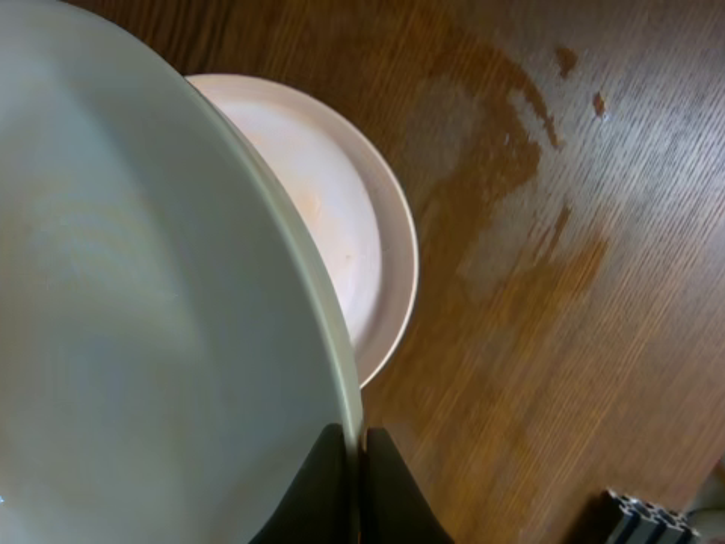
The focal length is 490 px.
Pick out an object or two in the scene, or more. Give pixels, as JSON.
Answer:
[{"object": "held plate", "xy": [101, 302]}]

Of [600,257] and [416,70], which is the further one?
[600,257]

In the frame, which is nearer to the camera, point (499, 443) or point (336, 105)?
point (336, 105)

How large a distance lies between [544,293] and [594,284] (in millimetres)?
30

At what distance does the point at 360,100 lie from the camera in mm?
249

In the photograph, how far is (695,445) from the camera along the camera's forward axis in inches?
12.65

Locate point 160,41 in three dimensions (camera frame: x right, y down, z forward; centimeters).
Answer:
(-9.9, -11.3, 23.6)

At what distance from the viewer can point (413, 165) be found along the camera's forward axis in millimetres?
260

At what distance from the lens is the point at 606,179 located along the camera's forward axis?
0.268 meters

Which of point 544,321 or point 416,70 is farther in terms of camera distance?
point 544,321

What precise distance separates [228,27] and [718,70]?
25.2cm

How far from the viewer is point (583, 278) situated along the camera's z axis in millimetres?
284

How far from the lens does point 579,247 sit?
0.913ft

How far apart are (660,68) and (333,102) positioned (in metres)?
0.171

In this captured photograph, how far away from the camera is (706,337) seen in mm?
300

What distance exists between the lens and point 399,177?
0.261 meters

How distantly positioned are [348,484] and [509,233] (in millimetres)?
220

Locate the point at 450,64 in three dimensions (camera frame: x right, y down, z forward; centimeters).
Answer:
(4.5, -10.5, 24.7)
